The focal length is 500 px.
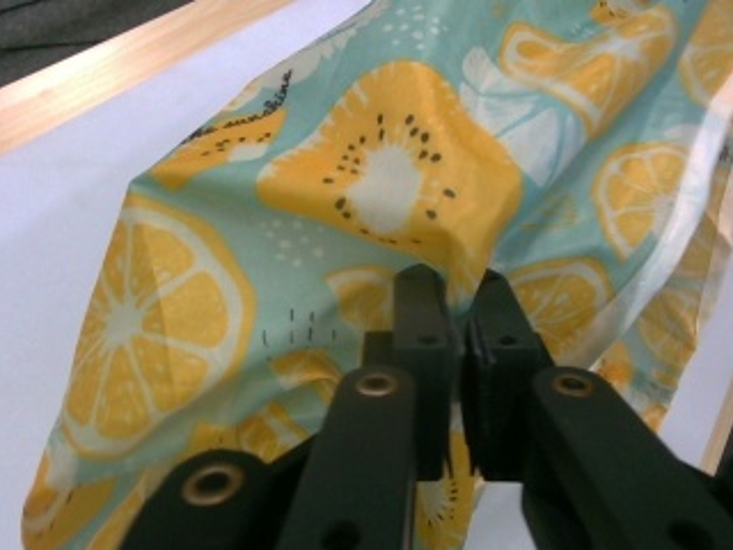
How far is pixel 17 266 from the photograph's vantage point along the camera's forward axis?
0.320 metres

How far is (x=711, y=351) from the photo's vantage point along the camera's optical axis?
375mm

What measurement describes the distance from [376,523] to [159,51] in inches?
18.16

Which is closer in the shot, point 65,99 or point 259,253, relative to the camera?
point 259,253

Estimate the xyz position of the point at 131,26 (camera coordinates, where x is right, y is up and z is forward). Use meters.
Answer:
(-0.600, 0.638, 1.308)

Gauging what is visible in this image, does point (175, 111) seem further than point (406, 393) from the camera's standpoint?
Yes

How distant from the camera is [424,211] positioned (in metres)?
0.098

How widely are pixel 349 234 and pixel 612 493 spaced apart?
0.078 meters

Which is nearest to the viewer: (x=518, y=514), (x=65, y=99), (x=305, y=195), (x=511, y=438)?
(x=511, y=438)

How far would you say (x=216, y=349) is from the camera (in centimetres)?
11.6

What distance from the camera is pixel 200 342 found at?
0.117m

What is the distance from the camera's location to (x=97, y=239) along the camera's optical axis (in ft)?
1.103

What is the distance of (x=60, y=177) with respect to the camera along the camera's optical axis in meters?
0.352

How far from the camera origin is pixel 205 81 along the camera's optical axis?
1.351 feet

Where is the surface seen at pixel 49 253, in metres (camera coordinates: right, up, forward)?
(-0.201, 0.014, 0.327)

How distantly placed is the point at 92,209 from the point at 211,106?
12.3 centimetres

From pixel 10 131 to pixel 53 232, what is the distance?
0.095 m
